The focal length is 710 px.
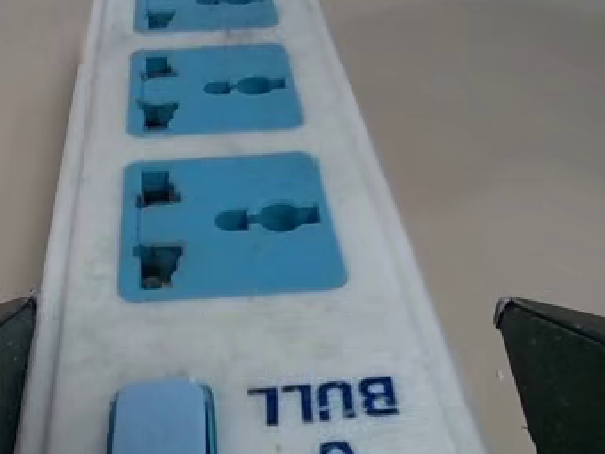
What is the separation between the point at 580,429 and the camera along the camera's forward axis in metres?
0.086

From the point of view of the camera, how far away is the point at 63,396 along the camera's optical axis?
0.083 meters

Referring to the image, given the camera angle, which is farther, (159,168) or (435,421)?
(159,168)

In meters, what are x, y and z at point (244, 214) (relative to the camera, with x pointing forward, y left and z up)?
(0.112, 0.009, 0.002)

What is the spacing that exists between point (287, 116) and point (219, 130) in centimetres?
1.3

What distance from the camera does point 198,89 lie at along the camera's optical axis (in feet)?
0.451

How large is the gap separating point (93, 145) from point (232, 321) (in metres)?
0.050

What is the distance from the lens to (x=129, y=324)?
0.302 feet

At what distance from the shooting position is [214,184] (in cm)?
11.6

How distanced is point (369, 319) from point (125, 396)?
0.111 feet

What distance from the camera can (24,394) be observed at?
0.089m

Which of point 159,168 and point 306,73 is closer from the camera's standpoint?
point 159,168

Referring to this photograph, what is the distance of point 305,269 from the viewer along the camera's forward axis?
0.102 m

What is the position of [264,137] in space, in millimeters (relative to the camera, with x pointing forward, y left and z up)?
(127, 7, 16)

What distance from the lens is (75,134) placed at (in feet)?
0.419

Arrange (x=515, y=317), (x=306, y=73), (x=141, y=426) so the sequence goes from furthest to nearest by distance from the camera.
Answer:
(x=306, y=73) → (x=515, y=317) → (x=141, y=426)

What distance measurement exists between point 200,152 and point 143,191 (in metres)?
0.013

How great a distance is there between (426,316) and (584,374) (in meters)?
0.020

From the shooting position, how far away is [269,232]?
0.108 meters

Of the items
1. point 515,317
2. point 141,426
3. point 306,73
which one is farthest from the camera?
point 306,73

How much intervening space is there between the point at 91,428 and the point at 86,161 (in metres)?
0.056

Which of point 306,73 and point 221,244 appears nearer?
point 221,244

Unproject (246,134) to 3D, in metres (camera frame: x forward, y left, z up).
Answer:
(0.127, 0.010, 0.017)
